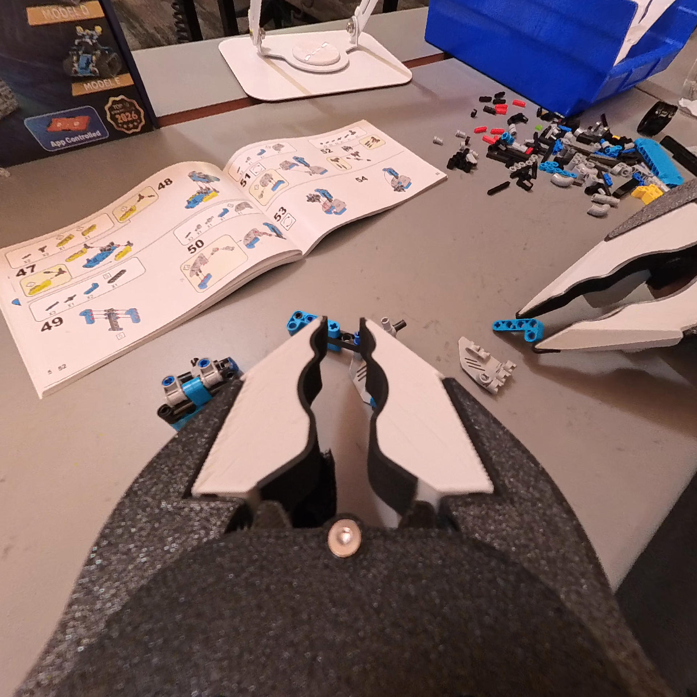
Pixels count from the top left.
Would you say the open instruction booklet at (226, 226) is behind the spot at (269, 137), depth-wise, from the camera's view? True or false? False
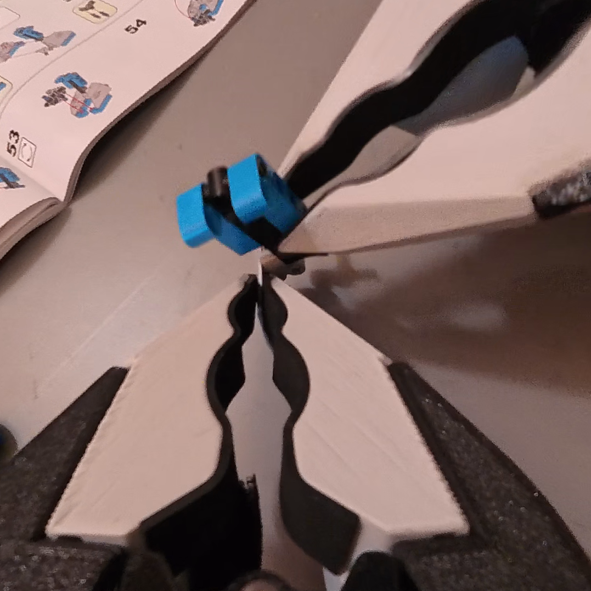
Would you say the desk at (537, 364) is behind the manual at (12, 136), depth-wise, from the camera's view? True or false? False
